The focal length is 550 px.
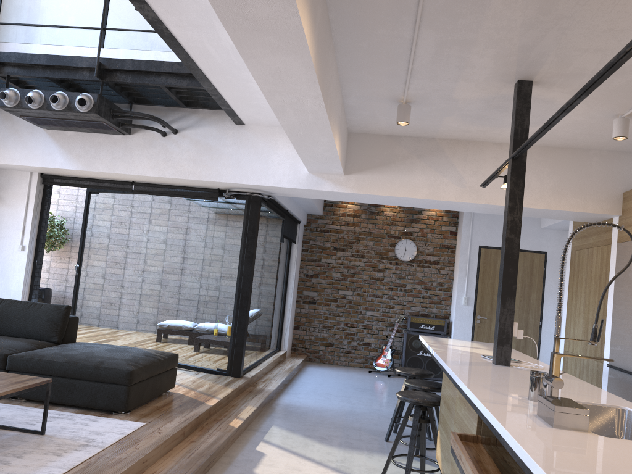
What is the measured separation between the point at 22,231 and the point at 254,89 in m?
3.50

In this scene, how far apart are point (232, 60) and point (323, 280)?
5.48m

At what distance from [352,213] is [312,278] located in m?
1.26

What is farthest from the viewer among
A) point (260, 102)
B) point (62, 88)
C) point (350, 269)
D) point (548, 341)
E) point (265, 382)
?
point (350, 269)

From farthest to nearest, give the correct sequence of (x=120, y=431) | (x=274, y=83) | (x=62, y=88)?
(x=62, y=88), (x=120, y=431), (x=274, y=83)

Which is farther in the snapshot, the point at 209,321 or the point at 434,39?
the point at 209,321

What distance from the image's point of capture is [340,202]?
912cm

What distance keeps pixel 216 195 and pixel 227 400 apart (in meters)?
2.26

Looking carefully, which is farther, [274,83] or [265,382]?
[265,382]

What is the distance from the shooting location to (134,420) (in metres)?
3.97

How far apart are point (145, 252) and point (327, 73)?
4121 millimetres

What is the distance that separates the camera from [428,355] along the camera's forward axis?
8423mm

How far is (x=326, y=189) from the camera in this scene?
18.1ft

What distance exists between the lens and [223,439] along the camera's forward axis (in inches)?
161

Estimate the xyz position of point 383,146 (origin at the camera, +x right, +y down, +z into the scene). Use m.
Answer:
(0.68, -0.99, 5.48)

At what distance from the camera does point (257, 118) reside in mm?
5370

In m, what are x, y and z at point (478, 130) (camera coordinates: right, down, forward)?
(1.49, -1.06, 5.03)

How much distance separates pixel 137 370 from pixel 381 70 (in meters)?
2.87

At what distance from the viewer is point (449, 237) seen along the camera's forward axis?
888 centimetres

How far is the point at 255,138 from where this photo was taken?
563 centimetres

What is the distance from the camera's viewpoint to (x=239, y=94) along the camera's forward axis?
186 inches

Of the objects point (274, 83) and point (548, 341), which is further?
point (548, 341)

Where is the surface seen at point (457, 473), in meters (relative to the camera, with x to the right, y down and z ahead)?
(0.71, 1.14, 2.75)
